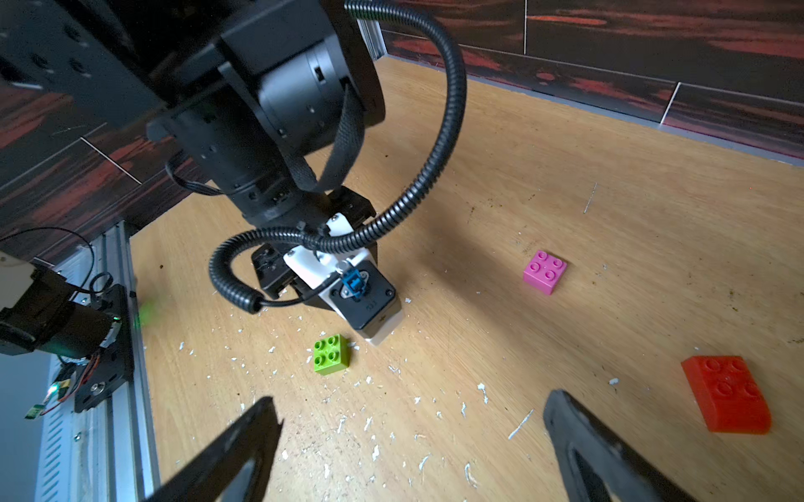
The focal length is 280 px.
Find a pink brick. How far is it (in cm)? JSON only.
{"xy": [545, 272], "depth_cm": 29.0}
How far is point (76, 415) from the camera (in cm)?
37.1
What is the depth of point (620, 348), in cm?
25.4
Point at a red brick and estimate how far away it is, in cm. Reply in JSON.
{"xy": [727, 393], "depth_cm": 20.4}
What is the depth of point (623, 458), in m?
0.07
